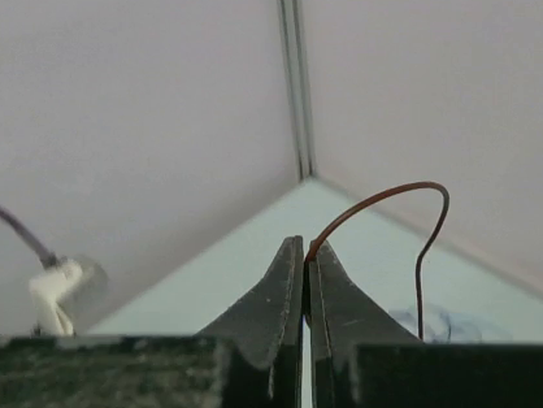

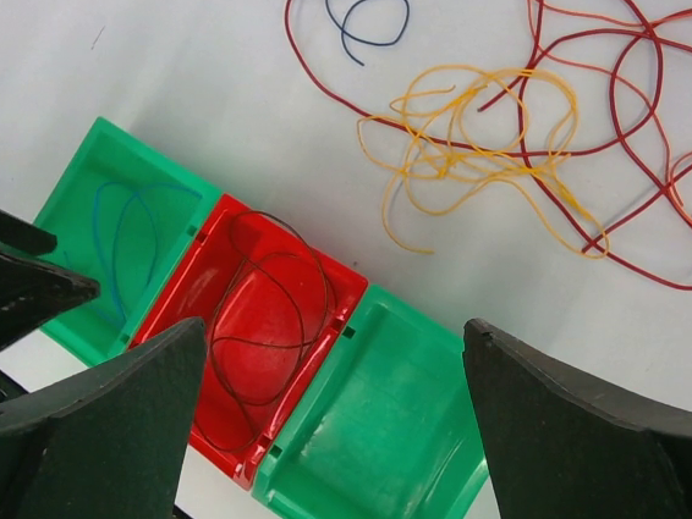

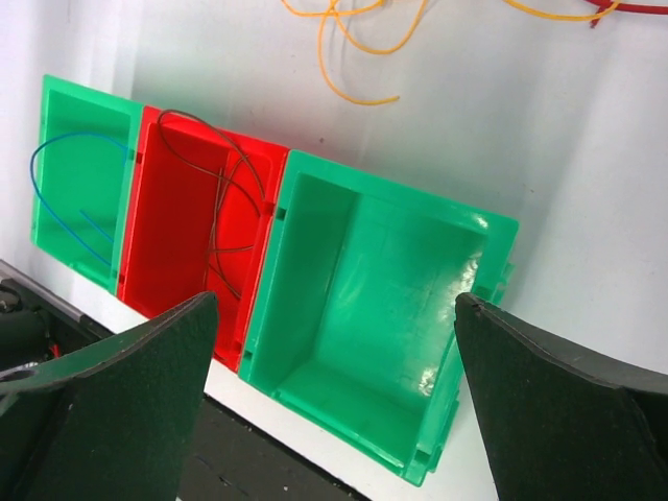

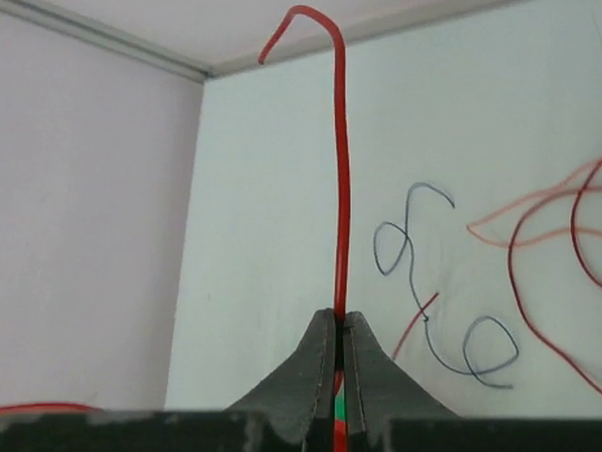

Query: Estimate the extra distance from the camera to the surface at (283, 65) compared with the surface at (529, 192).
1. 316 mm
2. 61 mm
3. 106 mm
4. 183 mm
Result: 1
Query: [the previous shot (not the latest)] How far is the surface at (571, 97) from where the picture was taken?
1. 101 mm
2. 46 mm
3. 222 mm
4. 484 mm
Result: 3
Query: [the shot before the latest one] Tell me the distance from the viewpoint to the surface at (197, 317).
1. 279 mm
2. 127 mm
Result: 2
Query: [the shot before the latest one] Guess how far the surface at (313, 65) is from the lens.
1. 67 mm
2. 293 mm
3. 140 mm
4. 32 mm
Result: 2
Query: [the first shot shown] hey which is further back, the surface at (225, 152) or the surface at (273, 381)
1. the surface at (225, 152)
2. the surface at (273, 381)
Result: 1
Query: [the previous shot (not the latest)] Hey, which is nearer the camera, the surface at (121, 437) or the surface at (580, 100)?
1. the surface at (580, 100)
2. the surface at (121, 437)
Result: 2
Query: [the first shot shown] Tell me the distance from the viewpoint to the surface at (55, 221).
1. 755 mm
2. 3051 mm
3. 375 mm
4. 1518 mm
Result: 1
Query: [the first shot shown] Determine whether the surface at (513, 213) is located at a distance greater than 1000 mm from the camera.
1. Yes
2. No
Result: 2
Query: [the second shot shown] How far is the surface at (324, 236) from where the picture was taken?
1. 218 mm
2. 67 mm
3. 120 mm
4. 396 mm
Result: 4
